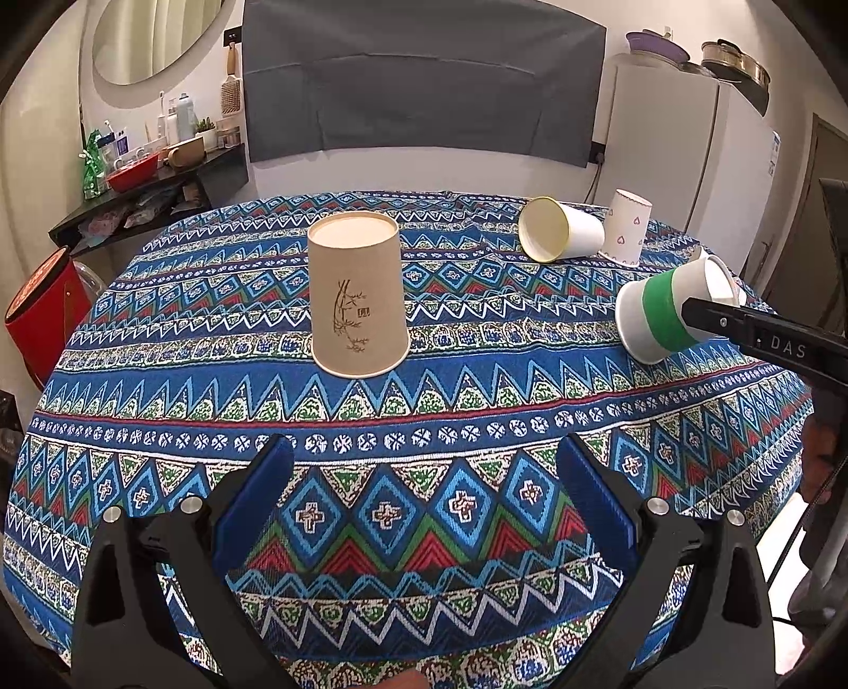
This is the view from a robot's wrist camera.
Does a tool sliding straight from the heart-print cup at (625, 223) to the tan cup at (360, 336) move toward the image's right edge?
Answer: no
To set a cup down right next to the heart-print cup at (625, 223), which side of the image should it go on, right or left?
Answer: right
